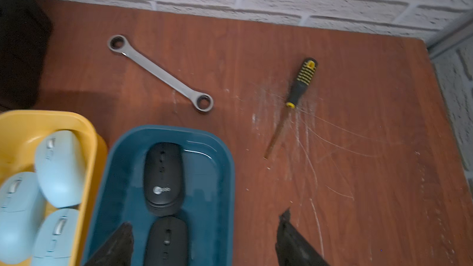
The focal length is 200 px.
1. What would it take, sideways and vertically, for the arm to point at the black mouse at (166, 260), in centimeters?
left by 5.6, down by 16.8
2. Whether the yellow-black screwdriver at (302, 81) is to the gripper's right.
Yes.
3. The dark blue storage box at (207, 211) sideways from the fingers: how far, in centimeters?
left by 0.6
4. find the forward offset of the dark blue storage box at (207, 211) from the fingertips along the gripper's axis
Report lengths in centimeters. Leave out the unit.
14.7
5. Tell me how much farther the gripper must advance to line up with the black mouse at (166, 260). Report lengths in centimeters. Leave out the unit.
8.7
